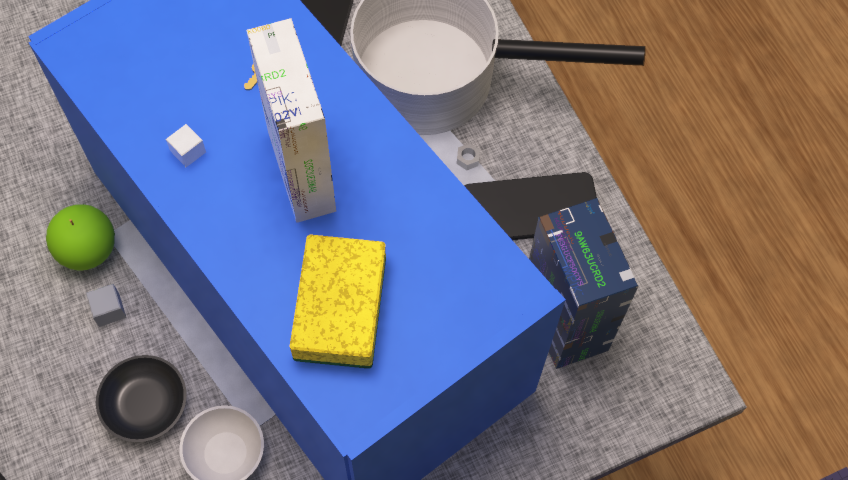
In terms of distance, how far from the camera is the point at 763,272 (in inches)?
91.13

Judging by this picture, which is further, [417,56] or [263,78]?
[417,56]

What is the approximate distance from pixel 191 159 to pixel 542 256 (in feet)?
1.189

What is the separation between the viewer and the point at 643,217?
92.92 inches

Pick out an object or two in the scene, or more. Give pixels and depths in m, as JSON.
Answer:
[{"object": "nut", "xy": [468, 150], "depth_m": 1.411}, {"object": "cube", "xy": [186, 145], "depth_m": 1.087}]

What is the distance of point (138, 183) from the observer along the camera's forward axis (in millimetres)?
1097

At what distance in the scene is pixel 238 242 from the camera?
107.4 centimetres

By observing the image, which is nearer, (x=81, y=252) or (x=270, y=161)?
(x=270, y=161)

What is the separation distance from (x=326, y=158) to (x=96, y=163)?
42.3cm

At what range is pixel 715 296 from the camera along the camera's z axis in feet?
7.522

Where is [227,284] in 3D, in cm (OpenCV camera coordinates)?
(-17.3, 3.9, 105.7)

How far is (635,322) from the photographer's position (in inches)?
52.52

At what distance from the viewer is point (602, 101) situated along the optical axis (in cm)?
246.9

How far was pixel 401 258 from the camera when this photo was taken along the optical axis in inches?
42.11

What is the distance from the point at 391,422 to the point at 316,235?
174mm

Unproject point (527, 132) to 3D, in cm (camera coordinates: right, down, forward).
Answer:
(12.4, -12.9, 143.3)

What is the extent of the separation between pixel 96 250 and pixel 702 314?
132.1 cm

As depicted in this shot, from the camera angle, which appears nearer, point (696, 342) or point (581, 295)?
point (581, 295)
